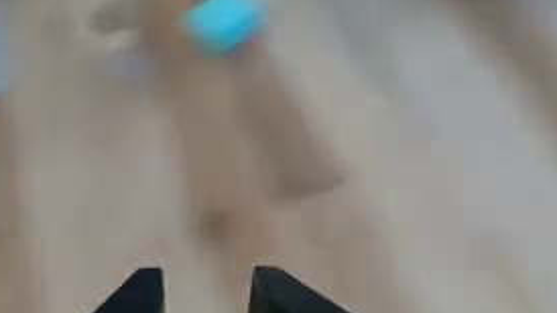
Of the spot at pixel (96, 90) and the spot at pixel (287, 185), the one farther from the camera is the spot at pixel (96, 90).
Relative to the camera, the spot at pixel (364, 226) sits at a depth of 329 mm.
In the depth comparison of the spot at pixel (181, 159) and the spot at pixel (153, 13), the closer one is the spot at pixel (181, 159).
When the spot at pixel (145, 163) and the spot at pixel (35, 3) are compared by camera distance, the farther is the spot at pixel (35, 3).
